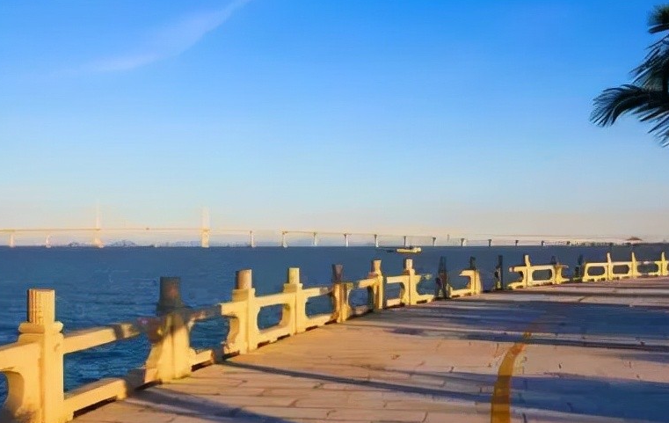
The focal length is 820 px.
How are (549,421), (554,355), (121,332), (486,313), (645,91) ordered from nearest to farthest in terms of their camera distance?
(549,421)
(121,332)
(554,355)
(645,91)
(486,313)

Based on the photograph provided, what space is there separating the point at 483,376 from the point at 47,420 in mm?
5763

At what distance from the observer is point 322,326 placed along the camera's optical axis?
18406mm

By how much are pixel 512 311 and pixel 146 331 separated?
14815 millimetres

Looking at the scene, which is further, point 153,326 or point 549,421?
point 153,326

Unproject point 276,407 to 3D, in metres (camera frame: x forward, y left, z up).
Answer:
(9.00, 0.63, -2.15)

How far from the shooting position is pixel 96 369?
24.6m

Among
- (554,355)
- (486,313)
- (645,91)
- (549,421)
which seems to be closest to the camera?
(549,421)

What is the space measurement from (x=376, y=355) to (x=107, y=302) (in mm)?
46715

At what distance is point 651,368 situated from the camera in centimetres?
1170

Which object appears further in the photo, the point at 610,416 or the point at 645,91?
the point at 645,91

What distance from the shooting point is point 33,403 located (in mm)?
7620

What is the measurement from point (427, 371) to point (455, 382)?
3.40 ft

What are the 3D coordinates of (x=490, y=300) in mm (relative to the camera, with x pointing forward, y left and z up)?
(28221, -5435, -3087)

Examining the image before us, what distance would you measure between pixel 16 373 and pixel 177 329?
11.5 feet

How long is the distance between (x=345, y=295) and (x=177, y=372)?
9.41m

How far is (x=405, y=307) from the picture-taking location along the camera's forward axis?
80.5ft

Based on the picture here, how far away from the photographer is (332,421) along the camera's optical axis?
825cm

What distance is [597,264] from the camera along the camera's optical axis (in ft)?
140

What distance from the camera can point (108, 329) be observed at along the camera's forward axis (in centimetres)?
944

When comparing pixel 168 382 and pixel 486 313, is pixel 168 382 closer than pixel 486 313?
Yes

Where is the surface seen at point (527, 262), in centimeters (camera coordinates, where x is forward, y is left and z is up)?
(3753, -895, -236)

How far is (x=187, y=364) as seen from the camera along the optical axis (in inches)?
445
